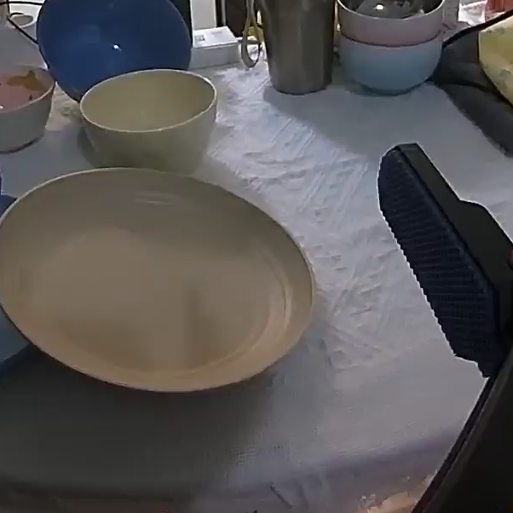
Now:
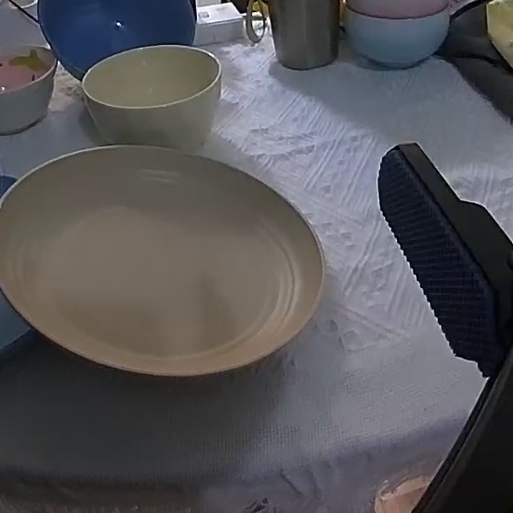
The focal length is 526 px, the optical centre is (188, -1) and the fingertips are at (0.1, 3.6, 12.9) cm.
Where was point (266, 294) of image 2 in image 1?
[256, 314]
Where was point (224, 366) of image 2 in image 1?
[215, 382]
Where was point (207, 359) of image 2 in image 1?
[198, 375]
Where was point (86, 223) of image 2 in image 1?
[81, 243]
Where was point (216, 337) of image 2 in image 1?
[207, 354]
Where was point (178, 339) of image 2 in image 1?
[169, 356]
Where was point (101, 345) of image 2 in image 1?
[95, 360]
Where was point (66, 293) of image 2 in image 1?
[60, 309]
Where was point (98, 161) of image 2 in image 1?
[94, 182]
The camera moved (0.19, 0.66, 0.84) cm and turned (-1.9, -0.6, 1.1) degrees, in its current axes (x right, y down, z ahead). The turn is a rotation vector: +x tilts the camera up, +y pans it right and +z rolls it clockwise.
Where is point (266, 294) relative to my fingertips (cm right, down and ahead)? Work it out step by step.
In image 1: (256, 314)
Lens distortion: too large to triangulate
Depth by eye ~ 27.0 cm
Right of the camera ~ 4.5 cm
Down from the camera ~ 17.3 cm
Offset = (right, down, depth) - fingertips = (4.5, 17.3, 27.0) - (0.1, 3.6, 12.9) = (4.4, 13.7, 14.1) cm
If I closed now, would that point be between the fingertips? no
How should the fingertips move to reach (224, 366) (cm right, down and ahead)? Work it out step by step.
In image 1: (215, 382)
Lens distortion: too large to triangulate
Depth by eye ~ 20.5 cm
Right of the camera ~ 1.7 cm
Down from the camera ~ 17.4 cm
Offset = (right, down, depth) - fingertips = (1.7, 17.4, 20.5) - (0.1, 3.6, 12.9) = (1.6, 13.8, 7.6) cm
If I closed now, would that point be between the fingertips? no
